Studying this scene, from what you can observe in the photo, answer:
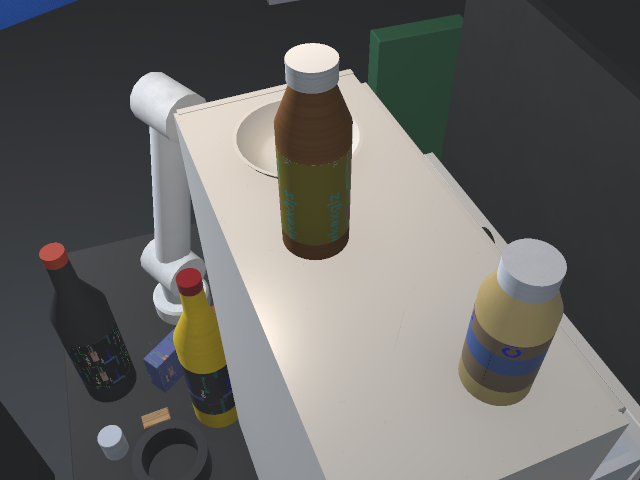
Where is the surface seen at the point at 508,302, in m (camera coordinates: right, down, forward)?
(0.091, 0.030, 0.315)

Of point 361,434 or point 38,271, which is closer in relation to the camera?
point 361,434

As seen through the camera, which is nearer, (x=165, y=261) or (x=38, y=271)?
(x=165, y=261)

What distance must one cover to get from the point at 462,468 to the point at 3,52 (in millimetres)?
3440

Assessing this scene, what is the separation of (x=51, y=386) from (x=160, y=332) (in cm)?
104.1

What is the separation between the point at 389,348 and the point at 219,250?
0.607 ft

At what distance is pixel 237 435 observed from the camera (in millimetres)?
953

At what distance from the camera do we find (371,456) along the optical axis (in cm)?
34.9

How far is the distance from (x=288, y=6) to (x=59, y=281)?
2.965 metres

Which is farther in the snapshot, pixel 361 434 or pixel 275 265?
pixel 275 265

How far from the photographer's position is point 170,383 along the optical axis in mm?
1000

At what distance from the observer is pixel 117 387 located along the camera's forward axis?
38.33 inches

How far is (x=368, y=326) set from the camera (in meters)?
0.406

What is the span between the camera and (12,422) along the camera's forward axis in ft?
4.938

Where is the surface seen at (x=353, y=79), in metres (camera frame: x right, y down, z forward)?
(0.030, -0.145, 0.591)

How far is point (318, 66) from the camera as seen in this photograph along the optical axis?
35.0cm

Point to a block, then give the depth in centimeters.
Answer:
(155, 418), 95.0 centimeters

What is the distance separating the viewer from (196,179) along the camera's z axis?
0.533m
